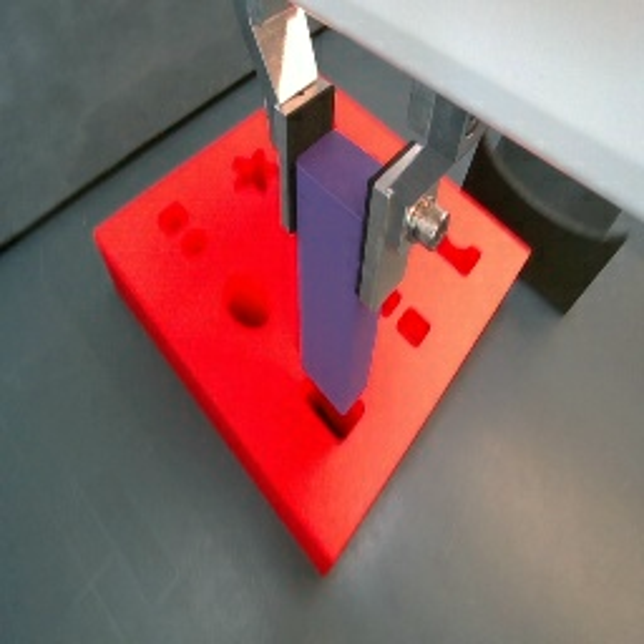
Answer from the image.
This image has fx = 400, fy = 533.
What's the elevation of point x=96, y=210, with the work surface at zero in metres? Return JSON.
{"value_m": 0.000}
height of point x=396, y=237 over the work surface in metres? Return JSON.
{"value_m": 0.174}
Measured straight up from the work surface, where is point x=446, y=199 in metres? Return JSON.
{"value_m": 0.049}
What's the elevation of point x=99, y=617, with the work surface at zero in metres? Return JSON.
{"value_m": 0.000}
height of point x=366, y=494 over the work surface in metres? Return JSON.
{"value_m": 0.049}
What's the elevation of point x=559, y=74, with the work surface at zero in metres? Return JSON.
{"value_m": 0.233}
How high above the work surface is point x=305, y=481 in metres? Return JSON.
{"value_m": 0.049}
